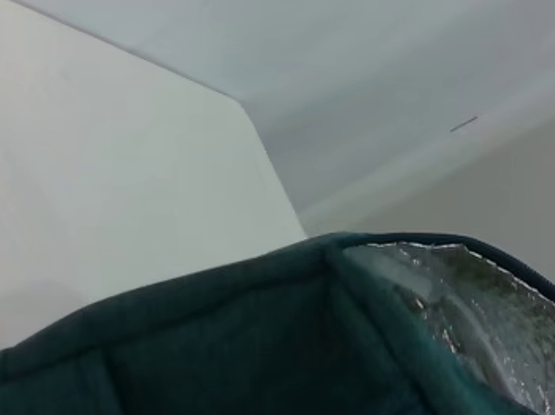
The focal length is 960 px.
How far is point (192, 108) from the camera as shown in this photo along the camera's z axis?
2.376ft

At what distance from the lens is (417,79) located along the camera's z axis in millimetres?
956

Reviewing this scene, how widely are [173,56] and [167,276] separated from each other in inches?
8.16

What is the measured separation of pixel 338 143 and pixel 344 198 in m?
0.230

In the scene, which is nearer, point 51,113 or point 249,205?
point 51,113

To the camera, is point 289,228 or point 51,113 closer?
point 51,113

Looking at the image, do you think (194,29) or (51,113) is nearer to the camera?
(51,113)

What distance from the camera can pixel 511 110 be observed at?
121.9 centimetres

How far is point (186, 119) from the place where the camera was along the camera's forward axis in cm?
69.6

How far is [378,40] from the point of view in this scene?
81.2 centimetres

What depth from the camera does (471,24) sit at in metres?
0.870

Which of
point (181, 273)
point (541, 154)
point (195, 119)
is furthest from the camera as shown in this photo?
point (541, 154)

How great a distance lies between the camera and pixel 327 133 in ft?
3.278

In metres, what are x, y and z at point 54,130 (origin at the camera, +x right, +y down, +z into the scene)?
(-0.115, -0.040, 0.503)

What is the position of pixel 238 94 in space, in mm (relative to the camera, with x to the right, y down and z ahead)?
(-32, -94, 807)

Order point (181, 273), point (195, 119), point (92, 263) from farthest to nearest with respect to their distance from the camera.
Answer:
point (195, 119), point (181, 273), point (92, 263)

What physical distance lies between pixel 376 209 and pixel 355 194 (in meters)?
0.134

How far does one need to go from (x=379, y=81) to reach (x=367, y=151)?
21.0 cm

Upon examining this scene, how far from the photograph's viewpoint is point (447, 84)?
3.323 feet

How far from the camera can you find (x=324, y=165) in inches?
43.44

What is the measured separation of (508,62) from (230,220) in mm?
474

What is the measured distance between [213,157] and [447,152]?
62.7 cm

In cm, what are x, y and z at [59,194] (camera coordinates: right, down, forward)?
(-10.7, -0.7, 47.3)
